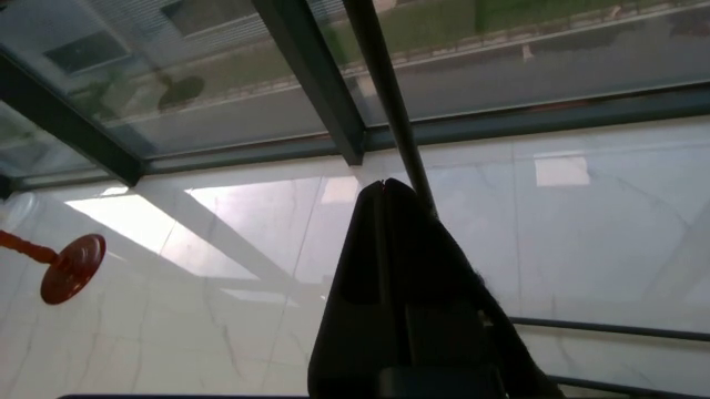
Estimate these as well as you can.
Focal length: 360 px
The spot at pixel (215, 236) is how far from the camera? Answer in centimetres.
170.5 centimetres.
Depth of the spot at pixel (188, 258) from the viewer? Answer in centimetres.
169.7 centimetres.
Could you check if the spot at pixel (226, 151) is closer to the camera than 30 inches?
Nope.
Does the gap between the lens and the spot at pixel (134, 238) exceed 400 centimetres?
Nope.
